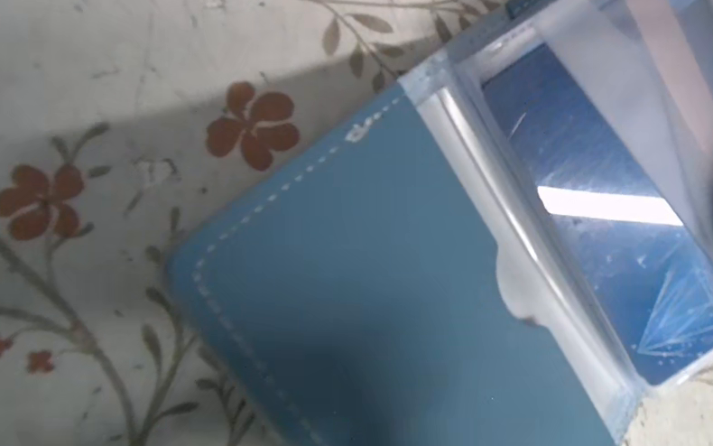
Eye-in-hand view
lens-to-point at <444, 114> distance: 0.13 metres
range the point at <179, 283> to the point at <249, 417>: 0.03 metres
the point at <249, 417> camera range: 0.13 metres
